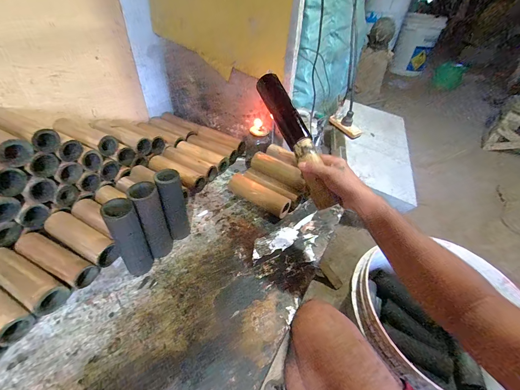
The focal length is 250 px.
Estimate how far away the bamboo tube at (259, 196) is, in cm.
70.2
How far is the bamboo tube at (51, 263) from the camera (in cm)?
52.1
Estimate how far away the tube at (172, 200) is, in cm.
56.7
